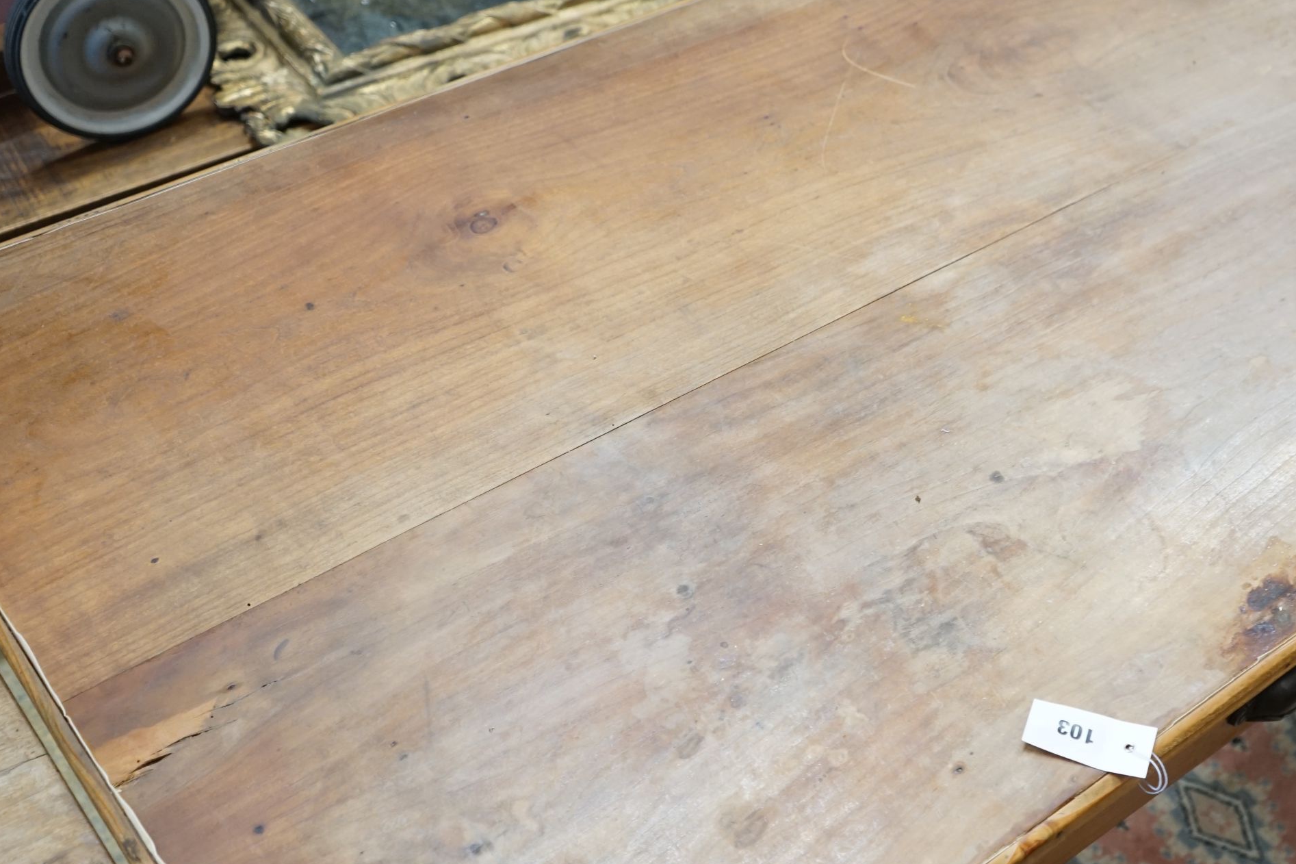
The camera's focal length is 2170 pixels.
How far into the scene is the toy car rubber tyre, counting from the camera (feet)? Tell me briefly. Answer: Looks like 5.1 ft.
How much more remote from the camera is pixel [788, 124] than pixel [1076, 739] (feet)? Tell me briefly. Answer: Roughly 1.0 ft farther from the camera.
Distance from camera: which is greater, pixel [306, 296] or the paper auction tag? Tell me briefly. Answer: The more distant is pixel [306, 296].
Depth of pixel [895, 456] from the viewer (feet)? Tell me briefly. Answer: Looks like 4.1 ft.
